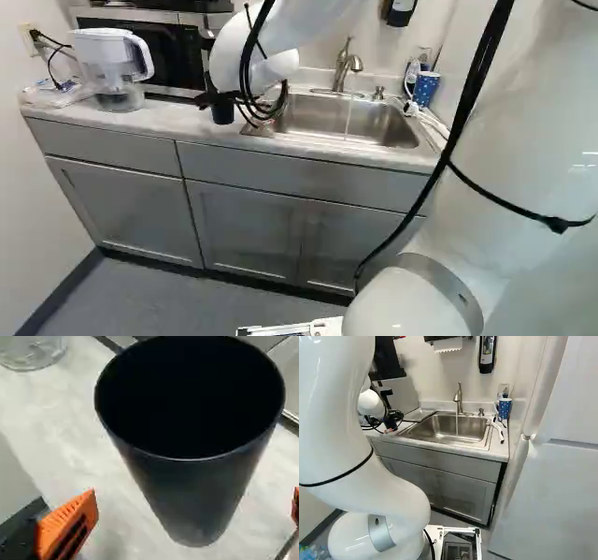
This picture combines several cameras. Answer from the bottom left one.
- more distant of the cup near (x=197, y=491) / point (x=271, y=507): point (x=271, y=507)
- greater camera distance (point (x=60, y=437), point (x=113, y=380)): point (x=60, y=437)
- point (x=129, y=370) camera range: 0.136 meters
